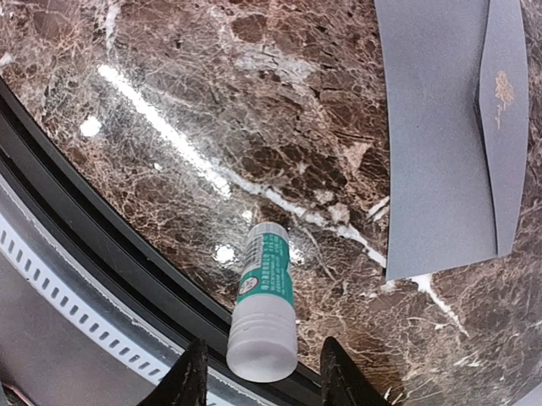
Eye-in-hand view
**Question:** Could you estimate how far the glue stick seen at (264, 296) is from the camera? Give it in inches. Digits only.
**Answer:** 4.1

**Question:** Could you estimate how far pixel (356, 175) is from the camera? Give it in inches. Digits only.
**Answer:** 5.9

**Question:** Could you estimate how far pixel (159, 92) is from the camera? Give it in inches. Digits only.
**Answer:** 5.4

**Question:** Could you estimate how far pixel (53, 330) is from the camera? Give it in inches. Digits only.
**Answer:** 8.1

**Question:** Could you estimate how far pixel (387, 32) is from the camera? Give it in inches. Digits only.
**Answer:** 4.7

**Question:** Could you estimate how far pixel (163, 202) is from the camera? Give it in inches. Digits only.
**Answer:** 6.3

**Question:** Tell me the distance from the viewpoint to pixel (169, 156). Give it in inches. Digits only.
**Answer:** 5.9

